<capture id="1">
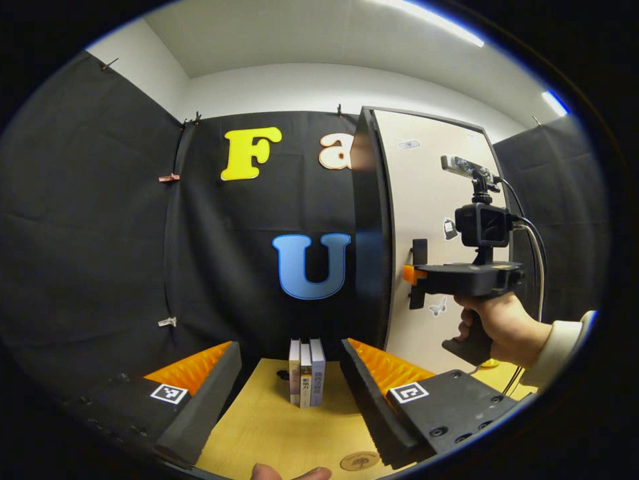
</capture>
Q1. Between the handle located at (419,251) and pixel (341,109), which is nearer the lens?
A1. the handle located at (419,251)

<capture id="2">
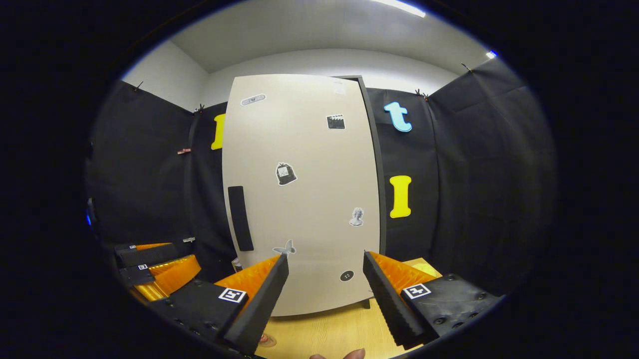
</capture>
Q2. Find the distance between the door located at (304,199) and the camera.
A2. 30 cm

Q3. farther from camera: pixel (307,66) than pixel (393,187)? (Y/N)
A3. Y

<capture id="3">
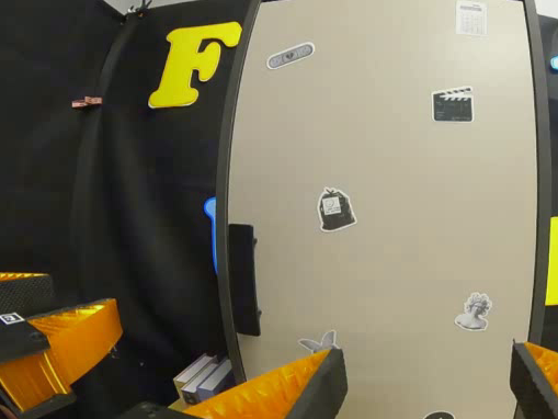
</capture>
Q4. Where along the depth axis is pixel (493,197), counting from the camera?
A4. 30 cm

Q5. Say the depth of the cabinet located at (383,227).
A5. 34 cm

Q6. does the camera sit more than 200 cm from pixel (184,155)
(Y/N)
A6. N

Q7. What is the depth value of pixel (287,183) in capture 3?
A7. 37 cm

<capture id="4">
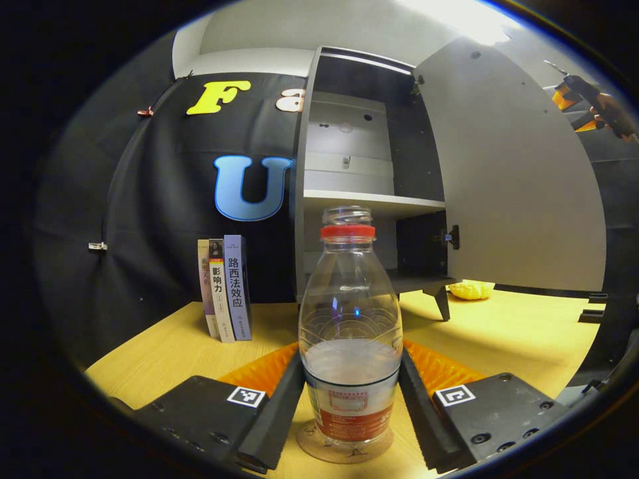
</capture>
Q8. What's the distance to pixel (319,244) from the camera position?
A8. 65 cm

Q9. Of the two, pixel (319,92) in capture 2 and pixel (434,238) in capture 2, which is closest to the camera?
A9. pixel (319,92) in capture 2

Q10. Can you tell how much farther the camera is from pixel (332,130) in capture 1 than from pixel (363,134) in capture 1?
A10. 45 cm

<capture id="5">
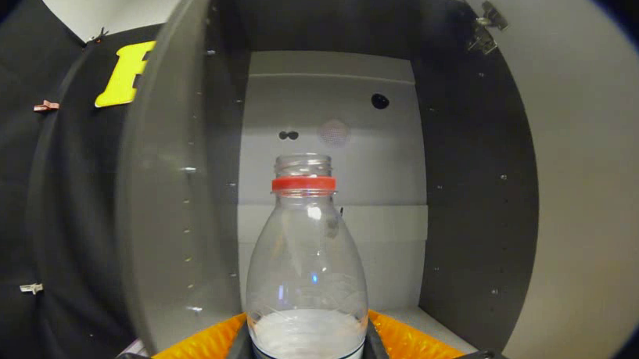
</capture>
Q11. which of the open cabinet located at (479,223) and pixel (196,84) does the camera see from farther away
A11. the open cabinet located at (479,223)

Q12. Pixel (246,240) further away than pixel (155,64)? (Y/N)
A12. Y

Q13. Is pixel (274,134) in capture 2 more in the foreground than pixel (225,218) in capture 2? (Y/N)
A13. Y

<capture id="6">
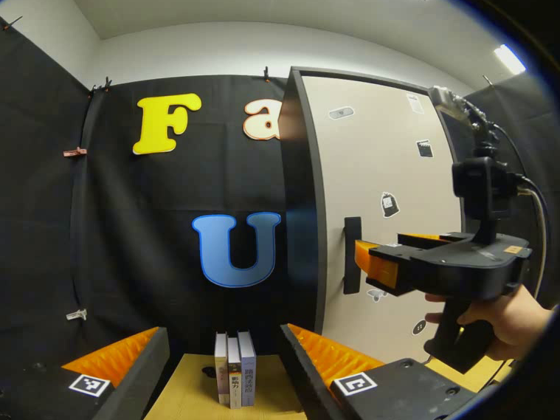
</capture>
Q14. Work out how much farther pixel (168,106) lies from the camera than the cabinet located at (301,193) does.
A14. 31 cm

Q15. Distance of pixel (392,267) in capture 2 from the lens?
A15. 10 cm

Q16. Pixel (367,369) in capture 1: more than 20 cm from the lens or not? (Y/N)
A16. N

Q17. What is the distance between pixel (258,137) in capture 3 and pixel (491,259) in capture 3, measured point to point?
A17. 29 cm

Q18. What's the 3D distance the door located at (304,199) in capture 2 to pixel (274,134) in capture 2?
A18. 15 cm

